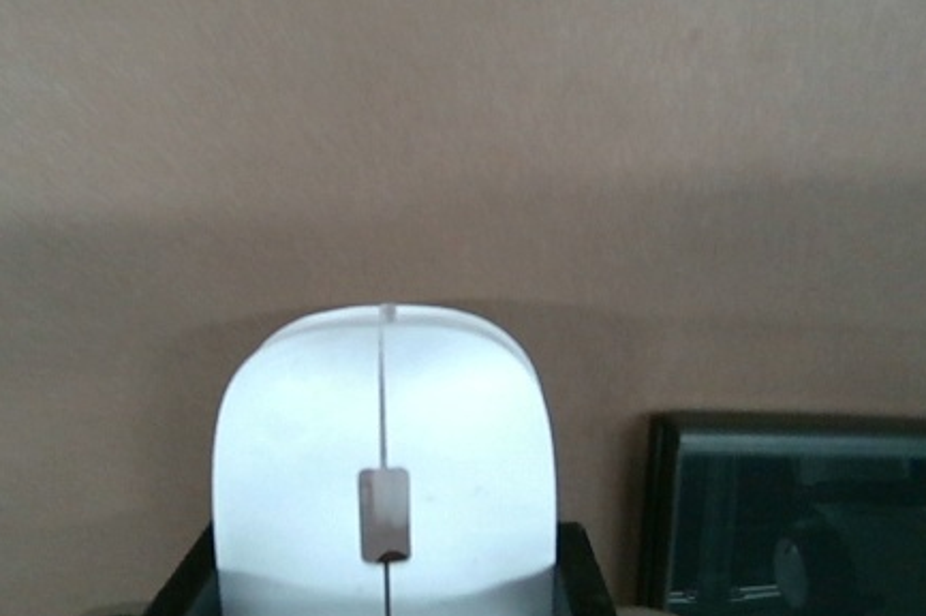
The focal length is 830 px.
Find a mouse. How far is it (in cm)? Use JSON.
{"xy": [386, 448], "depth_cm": 14.0}
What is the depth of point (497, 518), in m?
0.143
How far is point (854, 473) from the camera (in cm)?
14.9
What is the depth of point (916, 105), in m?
0.160
